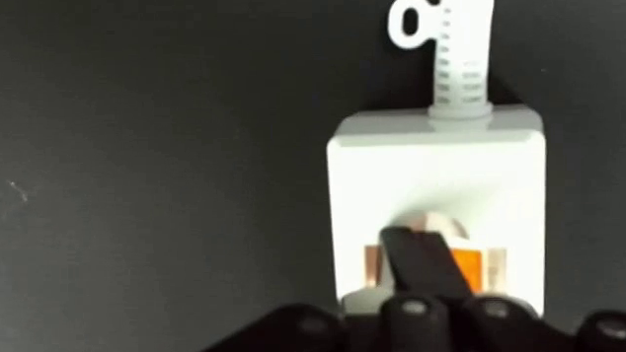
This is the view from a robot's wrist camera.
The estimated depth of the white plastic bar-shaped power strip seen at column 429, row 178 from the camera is 0.18 metres.
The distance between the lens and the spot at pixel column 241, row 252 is 0.23 metres.
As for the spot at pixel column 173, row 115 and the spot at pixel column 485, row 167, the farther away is the spot at pixel column 173, row 115.
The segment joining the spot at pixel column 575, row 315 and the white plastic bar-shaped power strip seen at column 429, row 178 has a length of 0.07 metres.
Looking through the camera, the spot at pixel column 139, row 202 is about 0.23 metres away.
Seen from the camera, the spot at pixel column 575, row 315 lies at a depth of 0.21 metres.
